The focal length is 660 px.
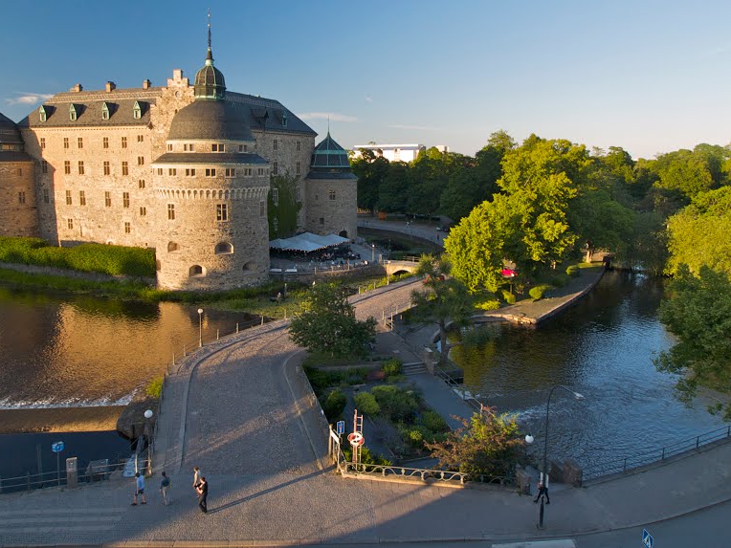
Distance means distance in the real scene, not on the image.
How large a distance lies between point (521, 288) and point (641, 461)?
2624 centimetres

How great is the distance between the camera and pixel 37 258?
55.5 m

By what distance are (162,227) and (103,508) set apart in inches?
1243

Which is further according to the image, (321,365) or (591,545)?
(321,365)

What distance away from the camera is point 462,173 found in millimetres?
73544

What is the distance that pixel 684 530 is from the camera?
18789 millimetres

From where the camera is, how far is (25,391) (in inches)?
1225

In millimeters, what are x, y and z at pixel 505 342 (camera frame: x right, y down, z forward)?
(8579, 4208, 39825)

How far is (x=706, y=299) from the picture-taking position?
21255 mm

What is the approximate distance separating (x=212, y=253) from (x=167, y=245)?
11.6 feet

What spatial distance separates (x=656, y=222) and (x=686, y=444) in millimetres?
37852

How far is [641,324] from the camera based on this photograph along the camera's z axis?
44228 millimetres

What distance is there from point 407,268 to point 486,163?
2354 centimetres

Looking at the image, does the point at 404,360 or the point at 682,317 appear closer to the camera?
the point at 682,317

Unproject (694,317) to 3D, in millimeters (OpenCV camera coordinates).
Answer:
(10389, 1390, 20393)

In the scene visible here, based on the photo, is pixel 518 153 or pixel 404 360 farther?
pixel 518 153

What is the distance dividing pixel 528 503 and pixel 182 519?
1021 cm

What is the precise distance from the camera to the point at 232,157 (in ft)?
154

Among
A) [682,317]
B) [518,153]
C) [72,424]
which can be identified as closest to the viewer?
[682,317]

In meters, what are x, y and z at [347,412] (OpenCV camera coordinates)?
(-0.73, 5.86, 27.78)

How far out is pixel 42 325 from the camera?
41.7m

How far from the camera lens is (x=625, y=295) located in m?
52.7

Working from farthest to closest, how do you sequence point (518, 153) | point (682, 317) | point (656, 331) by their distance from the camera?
point (518, 153) → point (656, 331) → point (682, 317)
